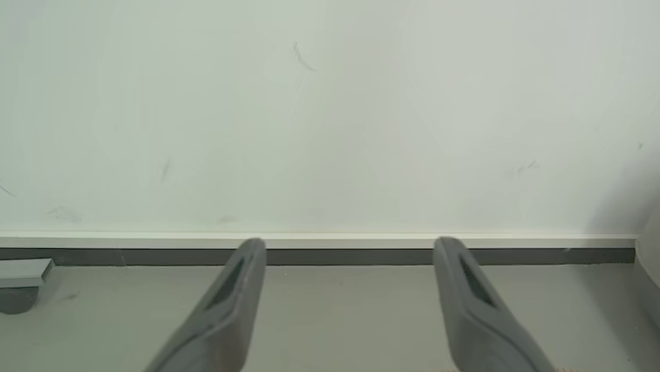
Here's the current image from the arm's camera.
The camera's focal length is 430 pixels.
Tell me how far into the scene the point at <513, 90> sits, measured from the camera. approximately 23 in
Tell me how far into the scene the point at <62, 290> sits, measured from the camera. approximately 26 in
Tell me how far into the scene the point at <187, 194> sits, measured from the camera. approximately 26 in
